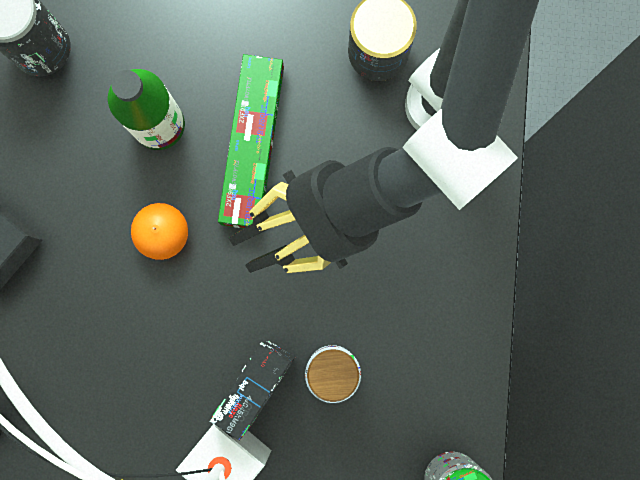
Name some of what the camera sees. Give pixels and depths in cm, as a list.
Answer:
- can [381,38]: 109.1 cm
- bottle [146,108]: 103.7 cm

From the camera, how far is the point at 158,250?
1129 millimetres

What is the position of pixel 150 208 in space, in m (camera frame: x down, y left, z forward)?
(-0.036, 0.195, 1.135)

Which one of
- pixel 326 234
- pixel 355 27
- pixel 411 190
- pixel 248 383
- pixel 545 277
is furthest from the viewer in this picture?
pixel 545 277

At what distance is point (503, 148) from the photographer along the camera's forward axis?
0.74m

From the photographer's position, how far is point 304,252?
1.18m

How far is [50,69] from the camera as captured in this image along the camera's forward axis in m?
1.18

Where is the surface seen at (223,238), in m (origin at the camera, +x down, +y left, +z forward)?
(-0.002, 0.116, 1.183)

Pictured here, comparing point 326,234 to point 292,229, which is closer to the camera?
point 326,234

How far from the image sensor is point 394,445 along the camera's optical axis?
3.804 feet

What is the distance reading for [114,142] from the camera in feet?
3.92

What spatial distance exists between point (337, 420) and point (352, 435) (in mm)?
25

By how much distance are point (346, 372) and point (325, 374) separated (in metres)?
0.02

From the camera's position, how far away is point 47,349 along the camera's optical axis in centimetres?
117.2

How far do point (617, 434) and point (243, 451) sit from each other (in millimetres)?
542

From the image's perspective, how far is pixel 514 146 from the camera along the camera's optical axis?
1.19 meters

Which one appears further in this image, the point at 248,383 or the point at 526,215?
the point at 526,215

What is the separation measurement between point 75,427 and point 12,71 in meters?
0.44
